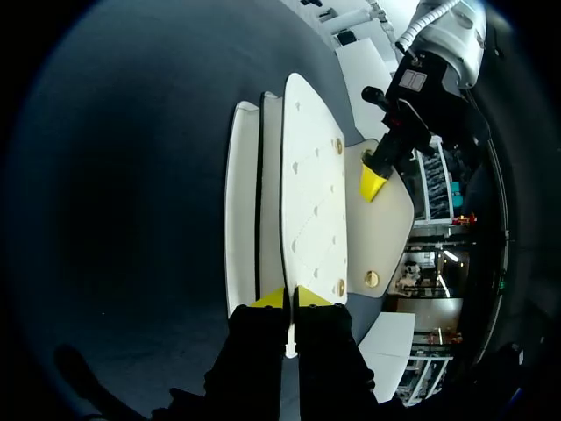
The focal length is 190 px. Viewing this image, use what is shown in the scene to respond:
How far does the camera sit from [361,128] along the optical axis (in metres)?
0.422

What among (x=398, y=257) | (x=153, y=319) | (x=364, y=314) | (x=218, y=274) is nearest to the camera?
(x=153, y=319)

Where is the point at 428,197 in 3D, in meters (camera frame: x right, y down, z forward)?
(1.829, -0.259, 1.950)

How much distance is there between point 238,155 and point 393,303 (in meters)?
3.983

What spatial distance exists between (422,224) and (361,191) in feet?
7.675

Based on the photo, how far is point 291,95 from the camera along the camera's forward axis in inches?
4.61

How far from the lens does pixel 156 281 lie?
86mm

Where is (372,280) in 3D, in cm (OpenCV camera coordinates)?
(9.6, 7.3, 19.0)

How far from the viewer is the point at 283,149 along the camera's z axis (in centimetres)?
10.7

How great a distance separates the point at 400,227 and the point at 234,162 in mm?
174

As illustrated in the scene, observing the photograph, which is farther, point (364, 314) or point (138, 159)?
point (364, 314)

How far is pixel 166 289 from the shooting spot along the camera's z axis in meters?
0.091

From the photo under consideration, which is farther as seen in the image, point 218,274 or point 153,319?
point 218,274

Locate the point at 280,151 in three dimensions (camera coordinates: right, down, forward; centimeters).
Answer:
(-0.6, -4.2, 11.2)

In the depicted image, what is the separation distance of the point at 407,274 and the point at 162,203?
3.994 m

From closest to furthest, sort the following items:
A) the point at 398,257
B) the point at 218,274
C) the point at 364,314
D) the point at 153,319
1. the point at 153,319
2. the point at 218,274
3. the point at 398,257
4. the point at 364,314

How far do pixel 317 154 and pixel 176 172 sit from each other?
106mm

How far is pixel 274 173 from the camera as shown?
11.3cm

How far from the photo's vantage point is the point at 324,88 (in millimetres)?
300

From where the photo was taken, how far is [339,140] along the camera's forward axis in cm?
18.8

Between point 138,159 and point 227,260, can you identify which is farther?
point 227,260

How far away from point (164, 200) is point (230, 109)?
96 mm

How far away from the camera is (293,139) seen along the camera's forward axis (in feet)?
0.379
